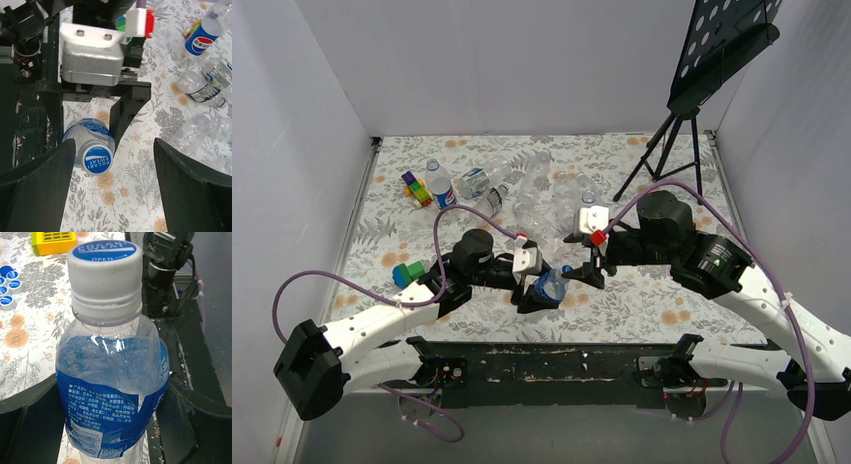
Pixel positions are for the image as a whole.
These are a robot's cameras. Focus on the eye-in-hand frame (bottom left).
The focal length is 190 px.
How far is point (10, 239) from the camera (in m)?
0.510
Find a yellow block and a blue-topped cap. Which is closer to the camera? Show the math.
Yellow block: at (54, 243), depth ~ 46.5 cm
Blue-topped cap: at (104, 252), depth ~ 6.9 cm
Depths: 6.9 < 46.5
Closer: blue-topped cap
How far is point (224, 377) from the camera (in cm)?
34.7
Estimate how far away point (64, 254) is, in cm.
48.8
